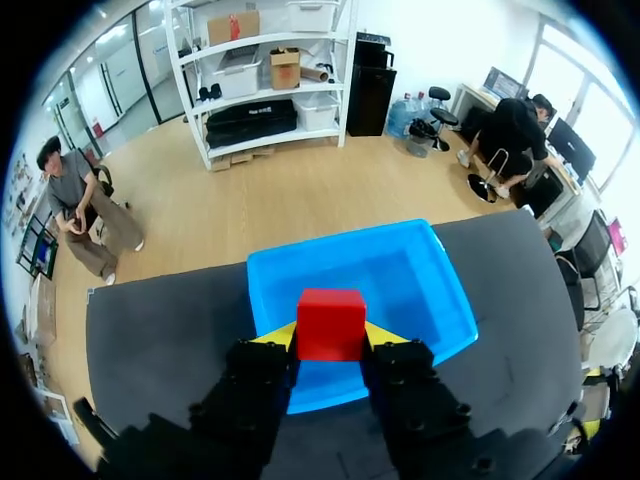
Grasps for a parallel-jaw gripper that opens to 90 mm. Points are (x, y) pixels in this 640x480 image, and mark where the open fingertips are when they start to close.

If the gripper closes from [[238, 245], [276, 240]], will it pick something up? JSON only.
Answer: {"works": false, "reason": "misses"}

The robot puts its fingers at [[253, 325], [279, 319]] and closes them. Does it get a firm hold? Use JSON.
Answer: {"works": true}

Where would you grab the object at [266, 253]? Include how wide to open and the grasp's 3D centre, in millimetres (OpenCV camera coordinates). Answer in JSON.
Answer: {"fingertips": [[348, 227], [357, 268]], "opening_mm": 59, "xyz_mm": [29, 3, 260]}

